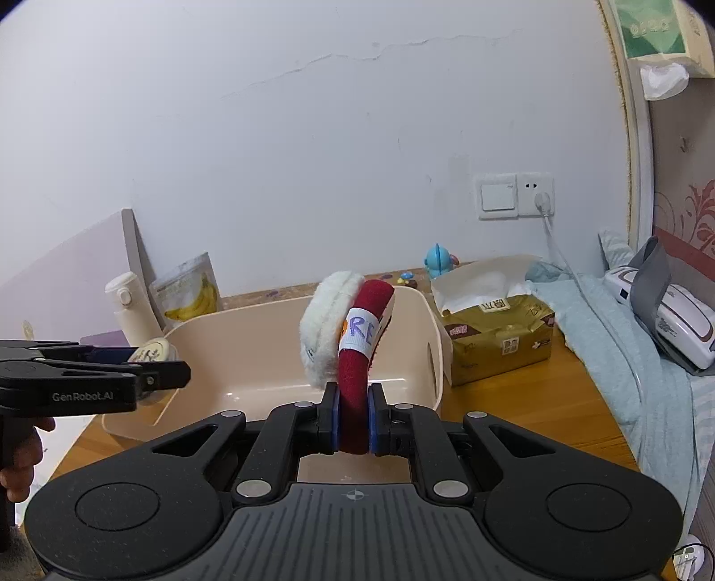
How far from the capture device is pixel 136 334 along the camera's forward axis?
46.7 centimetres

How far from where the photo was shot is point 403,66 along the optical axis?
1.617 ft

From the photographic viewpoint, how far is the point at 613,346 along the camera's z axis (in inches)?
13.47

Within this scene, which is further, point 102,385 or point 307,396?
point 307,396

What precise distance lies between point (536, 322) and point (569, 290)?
0.646ft

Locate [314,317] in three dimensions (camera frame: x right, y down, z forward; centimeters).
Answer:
(-1.8, 0.1, 14.8)

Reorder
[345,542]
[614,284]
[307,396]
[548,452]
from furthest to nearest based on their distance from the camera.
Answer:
[614,284]
[307,396]
[548,452]
[345,542]

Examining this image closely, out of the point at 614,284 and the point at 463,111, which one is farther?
the point at 463,111

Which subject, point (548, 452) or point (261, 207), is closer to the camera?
point (548, 452)

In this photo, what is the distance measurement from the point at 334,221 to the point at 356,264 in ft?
0.342

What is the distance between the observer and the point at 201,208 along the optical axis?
66.9 centimetres

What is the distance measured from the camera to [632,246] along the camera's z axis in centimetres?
57.8

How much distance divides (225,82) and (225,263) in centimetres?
41.3

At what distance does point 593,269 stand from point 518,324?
49.9 centimetres

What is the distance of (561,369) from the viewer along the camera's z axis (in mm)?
340

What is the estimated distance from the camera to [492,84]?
48.7cm

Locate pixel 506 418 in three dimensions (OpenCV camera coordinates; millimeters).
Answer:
(154, 105, 304)

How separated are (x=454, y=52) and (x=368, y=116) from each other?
220 millimetres

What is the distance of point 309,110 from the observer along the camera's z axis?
1.816 feet

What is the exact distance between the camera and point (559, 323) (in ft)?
1.311

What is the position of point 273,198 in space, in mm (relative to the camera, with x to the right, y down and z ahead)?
(-167, -241, 647)

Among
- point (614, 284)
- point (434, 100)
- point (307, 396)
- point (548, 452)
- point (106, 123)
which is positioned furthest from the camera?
point (106, 123)

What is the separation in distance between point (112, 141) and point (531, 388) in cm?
98.8
